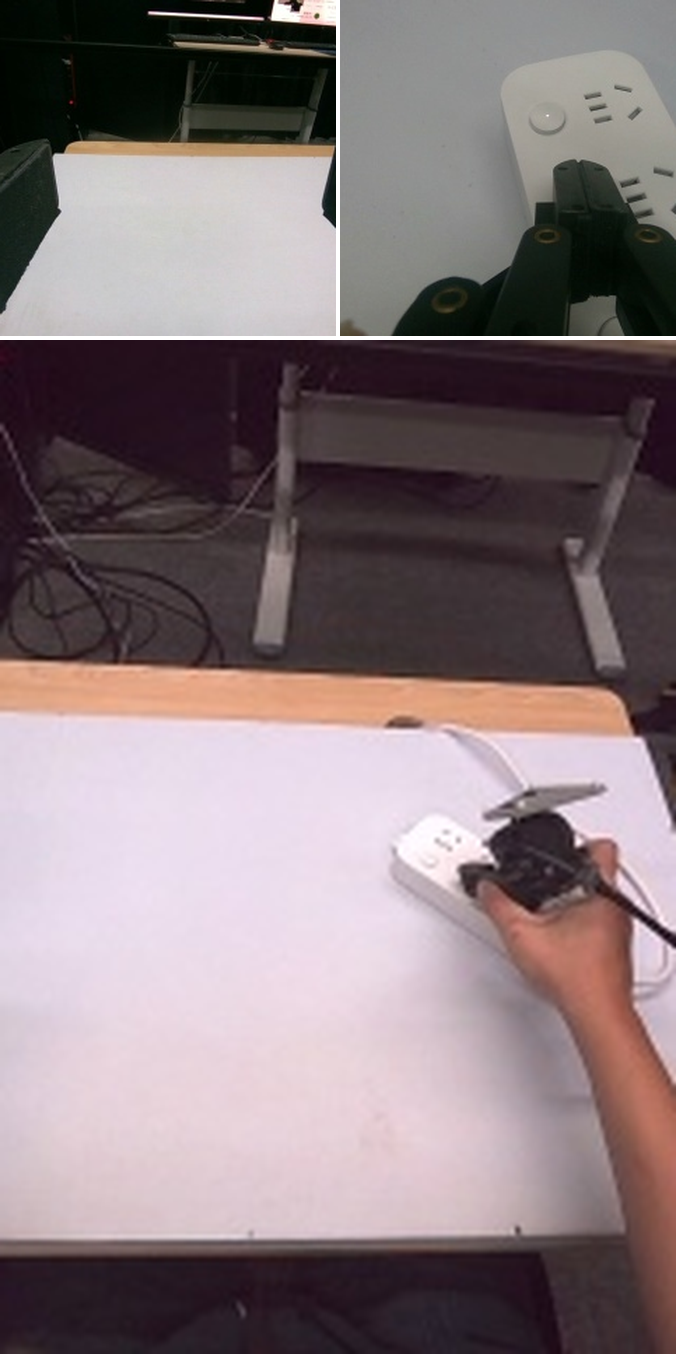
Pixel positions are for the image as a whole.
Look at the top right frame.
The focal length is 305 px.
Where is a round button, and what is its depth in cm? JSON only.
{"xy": [547, 118], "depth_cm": 13.2}
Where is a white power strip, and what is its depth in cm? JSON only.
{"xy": [612, 132], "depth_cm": 13.3}
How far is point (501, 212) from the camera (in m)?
0.144
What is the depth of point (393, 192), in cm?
14.6
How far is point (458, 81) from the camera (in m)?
0.178
